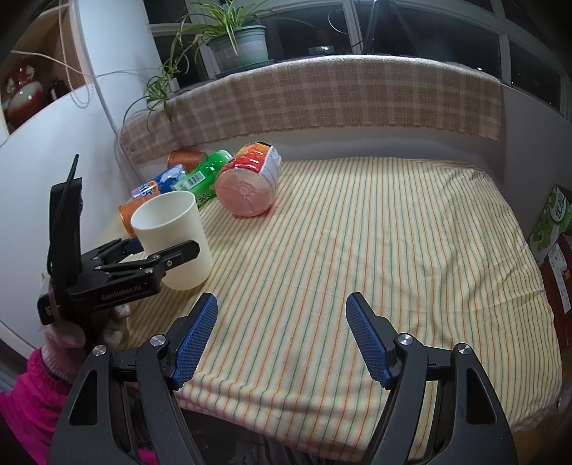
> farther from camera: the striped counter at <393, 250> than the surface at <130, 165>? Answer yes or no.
No.
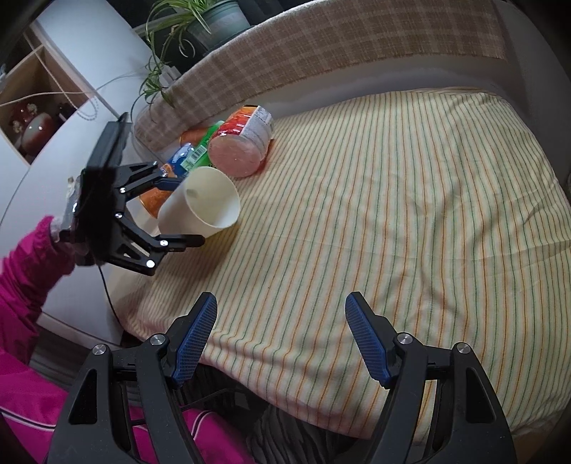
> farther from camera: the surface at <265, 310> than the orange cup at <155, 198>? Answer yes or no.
No.
